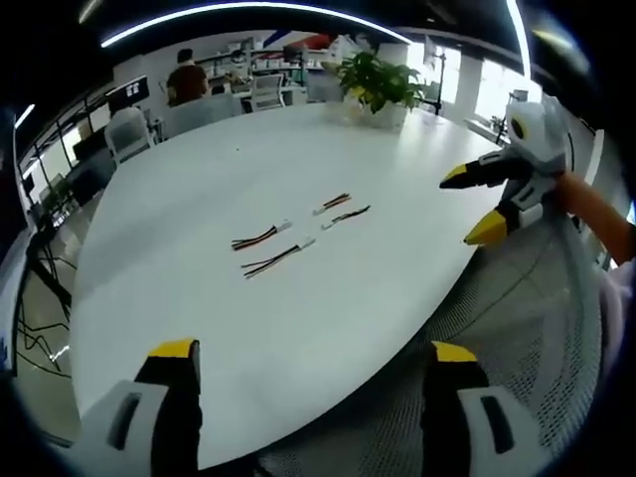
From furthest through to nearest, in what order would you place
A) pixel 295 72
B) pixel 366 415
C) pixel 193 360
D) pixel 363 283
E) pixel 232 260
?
pixel 295 72 → pixel 232 260 → pixel 363 283 → pixel 366 415 → pixel 193 360

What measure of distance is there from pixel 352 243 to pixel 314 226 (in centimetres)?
6.2

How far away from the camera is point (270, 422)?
13.1cm

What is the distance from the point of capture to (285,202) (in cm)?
34.4

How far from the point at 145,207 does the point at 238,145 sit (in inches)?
13.49

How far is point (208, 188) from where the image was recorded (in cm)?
38.8

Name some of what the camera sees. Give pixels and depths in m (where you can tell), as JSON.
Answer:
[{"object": "seated person", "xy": [184, 78]}, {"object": "white table", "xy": [199, 328], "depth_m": 0.190}, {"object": "potted plant", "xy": [378, 78], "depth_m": 0.553}]

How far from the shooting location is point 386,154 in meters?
0.512

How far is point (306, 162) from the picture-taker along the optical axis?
457 mm

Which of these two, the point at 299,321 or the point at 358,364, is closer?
the point at 358,364

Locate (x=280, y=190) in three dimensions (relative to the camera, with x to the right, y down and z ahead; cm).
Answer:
(-6.6, -10.4, 37.0)

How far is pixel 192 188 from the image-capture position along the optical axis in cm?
39.4

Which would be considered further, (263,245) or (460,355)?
(263,245)

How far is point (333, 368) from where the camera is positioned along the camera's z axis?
170 millimetres

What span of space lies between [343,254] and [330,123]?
68.8 centimetres

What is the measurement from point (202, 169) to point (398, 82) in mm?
706

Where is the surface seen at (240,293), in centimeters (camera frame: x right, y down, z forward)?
(-8.6, 5.3, 22.4)

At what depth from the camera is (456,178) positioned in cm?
22.1
